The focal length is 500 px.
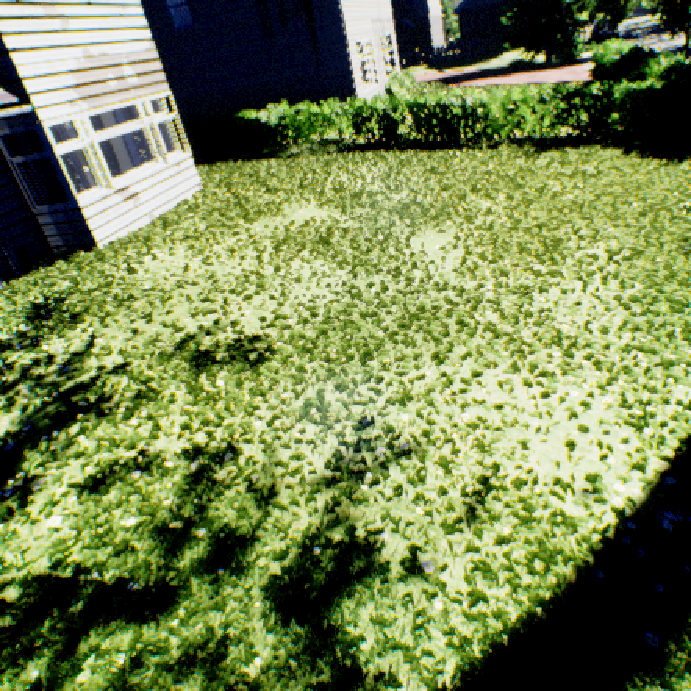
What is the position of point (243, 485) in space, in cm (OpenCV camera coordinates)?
(-90, 123, 470)

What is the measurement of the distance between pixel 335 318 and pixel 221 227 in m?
5.23

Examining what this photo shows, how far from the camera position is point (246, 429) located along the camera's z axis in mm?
5327

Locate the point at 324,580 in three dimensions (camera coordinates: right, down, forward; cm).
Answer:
(-14, 171, 391)

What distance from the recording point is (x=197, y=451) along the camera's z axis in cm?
506

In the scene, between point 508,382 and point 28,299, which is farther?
point 28,299

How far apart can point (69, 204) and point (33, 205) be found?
83 cm

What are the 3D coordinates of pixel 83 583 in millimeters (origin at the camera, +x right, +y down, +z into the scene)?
(-1928, 1742, 4028)

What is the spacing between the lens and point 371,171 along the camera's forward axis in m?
13.4

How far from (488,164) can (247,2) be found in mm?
12426

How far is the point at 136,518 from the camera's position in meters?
4.57

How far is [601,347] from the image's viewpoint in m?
6.01

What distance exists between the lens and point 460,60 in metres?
39.3

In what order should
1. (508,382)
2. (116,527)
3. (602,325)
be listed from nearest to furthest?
(116,527)
(508,382)
(602,325)

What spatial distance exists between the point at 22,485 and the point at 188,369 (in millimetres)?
1988

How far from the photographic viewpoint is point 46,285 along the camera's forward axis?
9.02 metres

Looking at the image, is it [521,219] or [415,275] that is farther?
[521,219]

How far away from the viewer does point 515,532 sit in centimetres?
410

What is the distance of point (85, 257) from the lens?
32.6ft

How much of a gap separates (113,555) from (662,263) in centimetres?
817

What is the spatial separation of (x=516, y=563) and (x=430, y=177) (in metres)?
10.5

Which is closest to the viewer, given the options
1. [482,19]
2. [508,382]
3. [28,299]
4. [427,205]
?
[508,382]

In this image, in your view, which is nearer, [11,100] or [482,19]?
[11,100]
